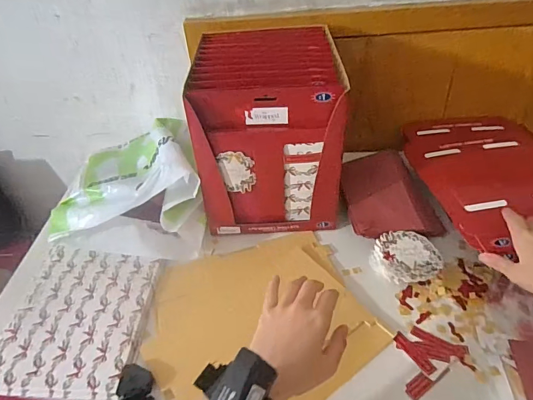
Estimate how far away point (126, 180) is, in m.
0.603
